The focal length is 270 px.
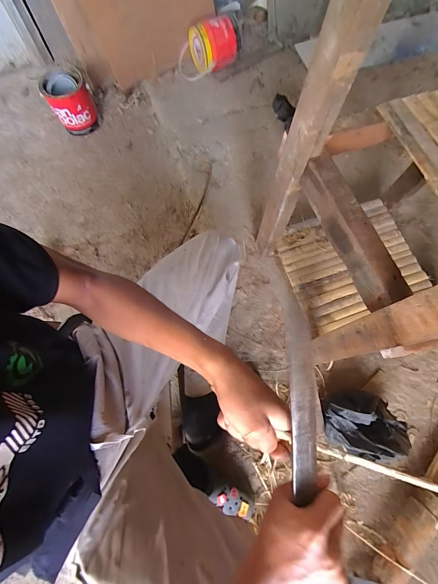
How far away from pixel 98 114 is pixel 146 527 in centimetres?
125.5

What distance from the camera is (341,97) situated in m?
0.39

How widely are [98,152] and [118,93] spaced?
28.3 centimetres

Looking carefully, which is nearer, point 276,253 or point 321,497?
point 321,497

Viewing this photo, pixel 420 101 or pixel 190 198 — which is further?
pixel 190 198

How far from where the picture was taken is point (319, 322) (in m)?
0.75

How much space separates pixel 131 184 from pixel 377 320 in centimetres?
93.2

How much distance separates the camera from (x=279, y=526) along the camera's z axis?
26.7 centimetres

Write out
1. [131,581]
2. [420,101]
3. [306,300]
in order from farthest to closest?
[306,300] → [420,101] → [131,581]

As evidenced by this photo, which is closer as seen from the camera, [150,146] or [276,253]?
[276,253]

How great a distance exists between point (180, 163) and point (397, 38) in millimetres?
1143

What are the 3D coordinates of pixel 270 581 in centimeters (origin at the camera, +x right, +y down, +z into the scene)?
(4.8, 26.9, 25.4)

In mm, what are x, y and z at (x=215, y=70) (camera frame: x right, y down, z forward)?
(-12, -831, 1027)

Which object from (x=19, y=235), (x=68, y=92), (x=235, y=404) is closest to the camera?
(x=235, y=404)

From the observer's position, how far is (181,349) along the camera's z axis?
0.32 meters

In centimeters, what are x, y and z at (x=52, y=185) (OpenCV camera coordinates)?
(-61.6, -39.6, 101.4)

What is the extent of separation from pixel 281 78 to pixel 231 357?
4.239 feet

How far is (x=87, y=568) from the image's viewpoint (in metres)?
0.37

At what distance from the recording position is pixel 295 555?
0.825ft

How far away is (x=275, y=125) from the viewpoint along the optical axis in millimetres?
1084

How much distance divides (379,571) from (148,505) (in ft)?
1.84

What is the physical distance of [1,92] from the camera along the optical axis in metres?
1.18

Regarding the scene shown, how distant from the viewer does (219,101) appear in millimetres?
1071
